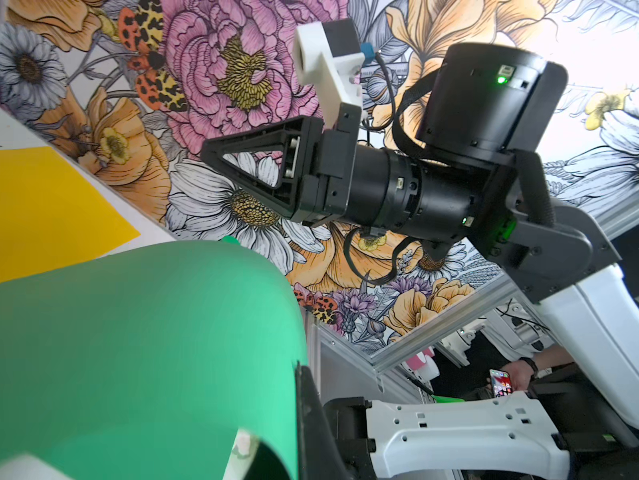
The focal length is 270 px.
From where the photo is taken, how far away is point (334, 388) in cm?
58.4

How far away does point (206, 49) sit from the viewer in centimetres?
41.3

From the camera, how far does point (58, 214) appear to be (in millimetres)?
369

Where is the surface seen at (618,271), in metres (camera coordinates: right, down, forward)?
(0.226, 0.022, 0.224)

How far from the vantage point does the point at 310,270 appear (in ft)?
2.050

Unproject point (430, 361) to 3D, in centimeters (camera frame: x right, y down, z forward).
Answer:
(36.0, 37.1, 92.3)

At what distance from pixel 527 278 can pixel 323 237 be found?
395 mm

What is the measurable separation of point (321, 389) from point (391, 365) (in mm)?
270

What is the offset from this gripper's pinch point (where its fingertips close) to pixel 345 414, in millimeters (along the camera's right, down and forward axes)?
(39, 162, 259)

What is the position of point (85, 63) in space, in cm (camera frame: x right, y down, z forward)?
(-39.8, -28.0, 41.9)

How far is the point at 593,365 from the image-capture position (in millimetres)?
265

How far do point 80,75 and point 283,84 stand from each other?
13.95 inches

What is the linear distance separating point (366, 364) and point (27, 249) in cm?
71.0

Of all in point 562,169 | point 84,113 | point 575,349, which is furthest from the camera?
point 562,169

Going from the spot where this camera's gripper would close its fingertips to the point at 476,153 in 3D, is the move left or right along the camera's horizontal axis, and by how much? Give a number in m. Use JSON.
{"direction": "right", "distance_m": 0.112}

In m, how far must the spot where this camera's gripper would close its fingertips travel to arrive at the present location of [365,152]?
0.148

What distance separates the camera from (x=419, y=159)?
0.211m

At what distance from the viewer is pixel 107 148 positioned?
487 mm

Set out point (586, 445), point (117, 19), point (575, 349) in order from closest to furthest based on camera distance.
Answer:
point (575, 349) → point (586, 445) → point (117, 19)

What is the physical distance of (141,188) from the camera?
524 millimetres

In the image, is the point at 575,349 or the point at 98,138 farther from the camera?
the point at 98,138

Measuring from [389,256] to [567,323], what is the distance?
1.207ft

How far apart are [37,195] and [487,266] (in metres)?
0.831

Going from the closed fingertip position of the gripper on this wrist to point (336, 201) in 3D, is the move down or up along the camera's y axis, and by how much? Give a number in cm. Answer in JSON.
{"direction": "up", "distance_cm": 7.0}

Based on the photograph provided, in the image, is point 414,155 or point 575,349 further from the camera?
point 575,349

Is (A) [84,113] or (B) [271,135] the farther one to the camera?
(A) [84,113]

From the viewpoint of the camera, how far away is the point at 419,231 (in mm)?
214
